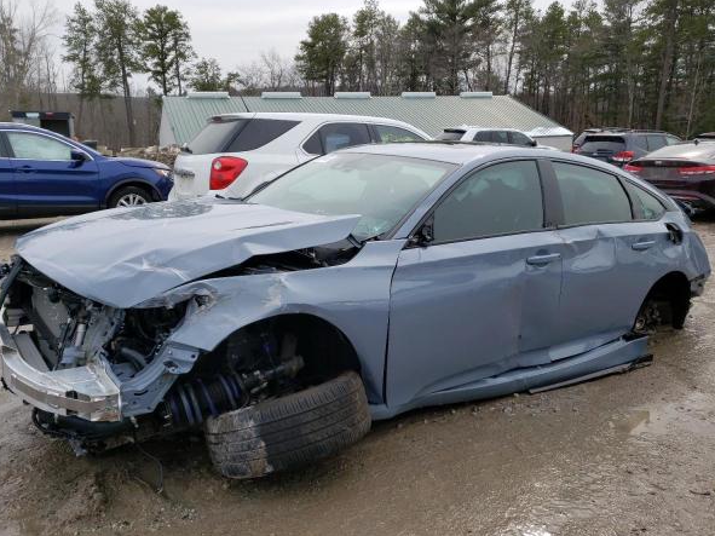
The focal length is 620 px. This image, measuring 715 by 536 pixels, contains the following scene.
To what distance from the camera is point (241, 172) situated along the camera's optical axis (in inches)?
285

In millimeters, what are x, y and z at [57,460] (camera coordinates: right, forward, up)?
(-1513, 3148, -970)

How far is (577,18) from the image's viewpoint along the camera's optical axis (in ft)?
188

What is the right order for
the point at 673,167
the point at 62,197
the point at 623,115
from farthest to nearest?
the point at 623,115 > the point at 673,167 > the point at 62,197

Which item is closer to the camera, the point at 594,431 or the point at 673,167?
the point at 594,431

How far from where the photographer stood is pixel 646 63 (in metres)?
49.1

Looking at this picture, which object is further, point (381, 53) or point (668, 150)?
point (381, 53)

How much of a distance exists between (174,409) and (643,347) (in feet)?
11.1

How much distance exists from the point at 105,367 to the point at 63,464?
2.89 ft

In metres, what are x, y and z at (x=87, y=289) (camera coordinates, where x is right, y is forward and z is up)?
(-1.11, 2.57, -0.09)

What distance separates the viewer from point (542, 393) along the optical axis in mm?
4037

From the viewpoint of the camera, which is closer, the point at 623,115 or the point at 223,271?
the point at 223,271

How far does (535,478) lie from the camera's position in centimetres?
312

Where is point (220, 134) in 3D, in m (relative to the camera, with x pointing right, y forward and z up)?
(-1.67, 7.63, 1.63)

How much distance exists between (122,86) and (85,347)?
171 feet

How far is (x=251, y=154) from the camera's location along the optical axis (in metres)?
7.39

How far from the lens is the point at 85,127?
2212 inches

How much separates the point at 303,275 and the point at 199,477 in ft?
3.66

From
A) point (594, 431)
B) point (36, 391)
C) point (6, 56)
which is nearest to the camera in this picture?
point (36, 391)

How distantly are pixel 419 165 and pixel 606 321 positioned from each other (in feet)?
5.62

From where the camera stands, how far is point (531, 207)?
152 inches

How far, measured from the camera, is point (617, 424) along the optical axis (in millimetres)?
3737

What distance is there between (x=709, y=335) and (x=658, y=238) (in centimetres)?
147
